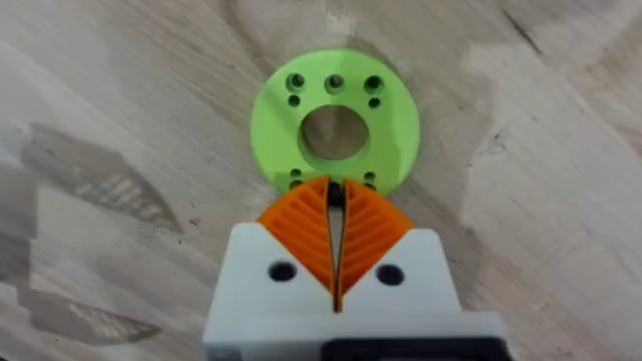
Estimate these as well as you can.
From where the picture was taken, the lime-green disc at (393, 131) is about 0.202 m away.
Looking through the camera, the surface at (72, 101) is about 0.213 m away.
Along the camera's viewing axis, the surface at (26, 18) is 0.195 m out.
